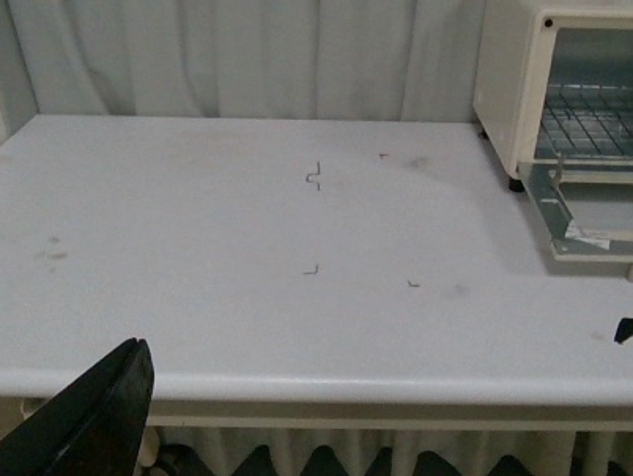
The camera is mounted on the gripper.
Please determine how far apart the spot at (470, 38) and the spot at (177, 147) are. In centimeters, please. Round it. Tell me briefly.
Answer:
Around 38 cm.
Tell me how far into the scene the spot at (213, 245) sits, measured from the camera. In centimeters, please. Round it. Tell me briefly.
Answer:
Its depth is about 59 cm.
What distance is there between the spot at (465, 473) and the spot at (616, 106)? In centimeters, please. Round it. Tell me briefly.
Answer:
About 57 cm.
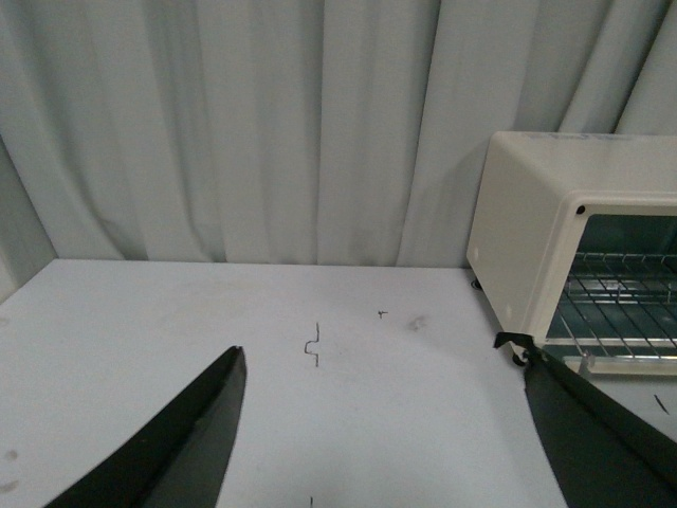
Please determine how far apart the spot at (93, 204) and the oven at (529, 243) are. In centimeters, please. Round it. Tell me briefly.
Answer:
Around 53 cm.
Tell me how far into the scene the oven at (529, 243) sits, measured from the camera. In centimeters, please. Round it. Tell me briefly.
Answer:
Its depth is about 39 cm.
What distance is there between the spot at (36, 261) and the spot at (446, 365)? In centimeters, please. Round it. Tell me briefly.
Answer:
About 55 cm.
